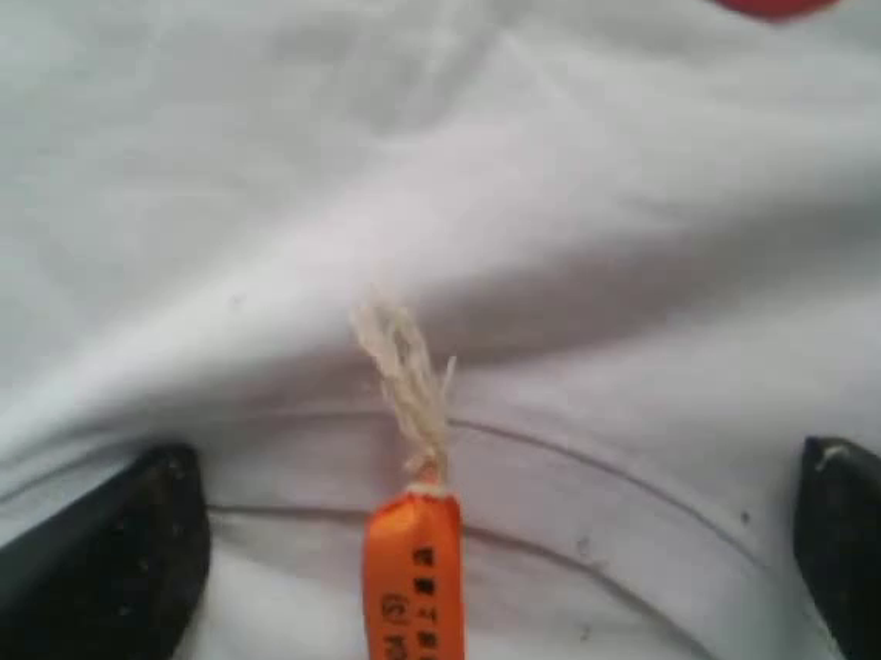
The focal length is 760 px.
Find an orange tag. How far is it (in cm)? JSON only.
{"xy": [412, 569], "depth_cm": 10.6}
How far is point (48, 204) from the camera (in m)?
0.10
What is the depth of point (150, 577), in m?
0.10
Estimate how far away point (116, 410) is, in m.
0.11
